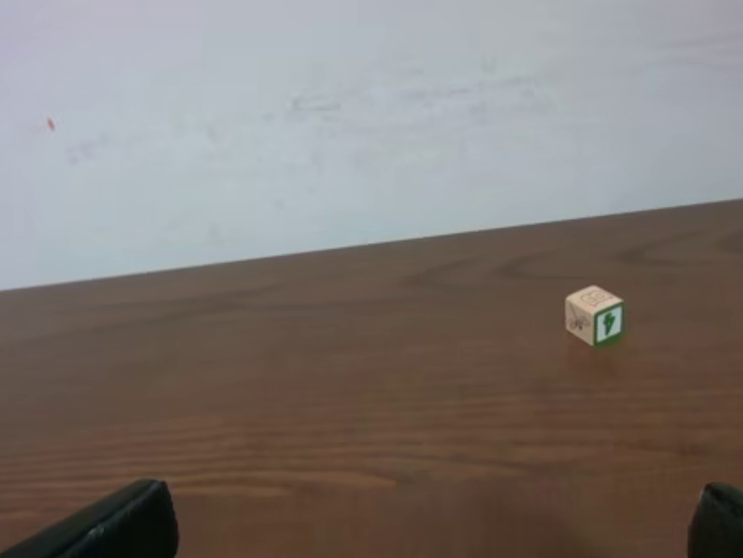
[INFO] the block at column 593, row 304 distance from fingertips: 32.9 centimeters.
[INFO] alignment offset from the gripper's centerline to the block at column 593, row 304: Right by 11.8 centimeters / down by 10.0 centimeters.
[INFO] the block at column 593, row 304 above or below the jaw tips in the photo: Above.
